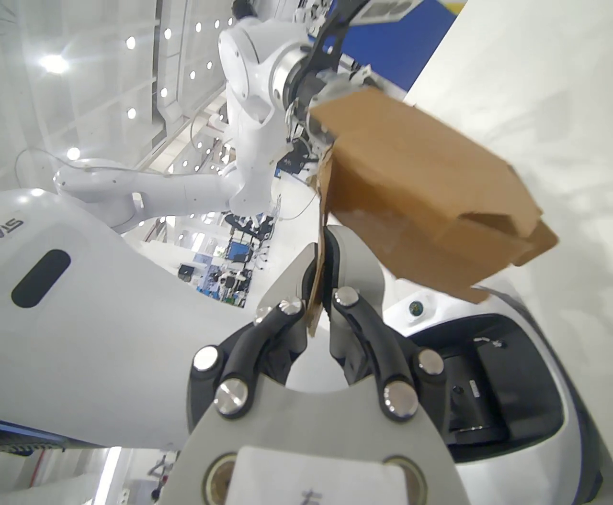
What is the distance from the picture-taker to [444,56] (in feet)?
1.541

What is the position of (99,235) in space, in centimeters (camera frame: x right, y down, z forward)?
(-27.4, -0.7, 27.8)

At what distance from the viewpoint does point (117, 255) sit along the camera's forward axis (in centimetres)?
28.3

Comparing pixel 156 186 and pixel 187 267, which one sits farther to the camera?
pixel 187 267

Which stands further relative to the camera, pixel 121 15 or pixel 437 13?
pixel 121 15

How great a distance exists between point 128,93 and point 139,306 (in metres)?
5.905

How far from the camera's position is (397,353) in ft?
0.219

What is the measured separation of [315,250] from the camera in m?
0.112

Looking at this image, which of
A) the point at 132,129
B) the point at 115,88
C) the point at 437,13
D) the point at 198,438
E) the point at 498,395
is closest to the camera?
the point at 198,438

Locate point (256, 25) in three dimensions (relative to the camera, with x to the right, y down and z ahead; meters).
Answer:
(-0.063, -0.244, 0.248)

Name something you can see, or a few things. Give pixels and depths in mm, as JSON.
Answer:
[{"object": "carton", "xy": [422, 191], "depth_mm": 108}]

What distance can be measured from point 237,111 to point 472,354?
77.7 cm

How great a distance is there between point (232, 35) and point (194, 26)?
6.611m

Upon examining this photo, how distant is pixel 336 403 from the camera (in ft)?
0.186

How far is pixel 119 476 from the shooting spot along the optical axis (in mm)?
3103

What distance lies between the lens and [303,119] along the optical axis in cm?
23.3

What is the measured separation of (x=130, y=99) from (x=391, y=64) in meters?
5.368

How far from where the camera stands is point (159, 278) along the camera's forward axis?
319 mm
